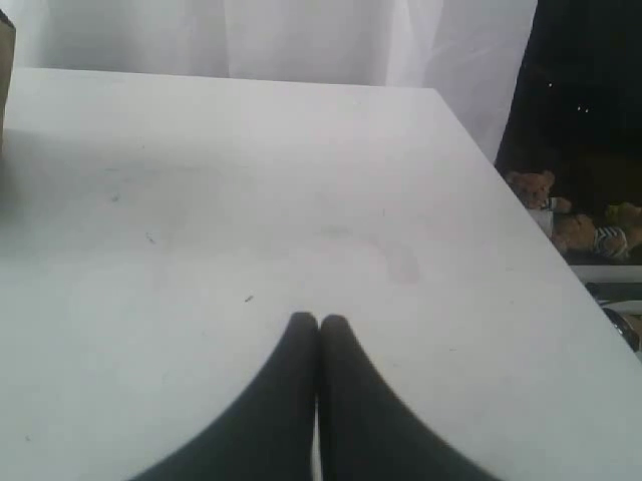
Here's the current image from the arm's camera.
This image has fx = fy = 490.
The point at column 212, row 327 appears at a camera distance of 12.8 in.
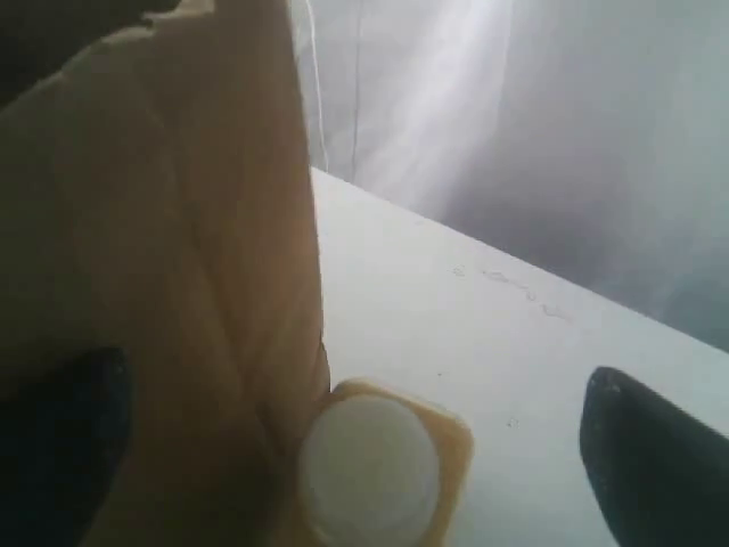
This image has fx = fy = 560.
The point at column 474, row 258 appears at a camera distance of 16.2 in.
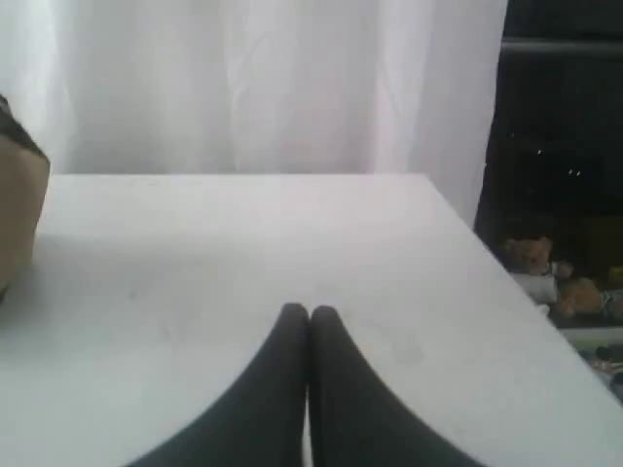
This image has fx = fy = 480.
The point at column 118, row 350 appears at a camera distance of 15.4 in.
